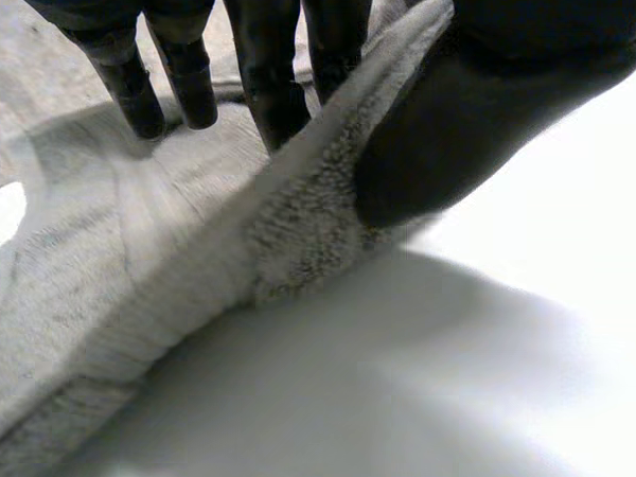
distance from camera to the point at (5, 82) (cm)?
~51.4 cm

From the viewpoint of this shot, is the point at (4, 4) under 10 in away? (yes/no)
no

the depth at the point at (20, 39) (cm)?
~51.7 cm

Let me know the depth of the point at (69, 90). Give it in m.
~0.560 m

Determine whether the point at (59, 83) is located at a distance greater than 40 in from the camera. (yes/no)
no

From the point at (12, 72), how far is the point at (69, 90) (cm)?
~6.2 cm

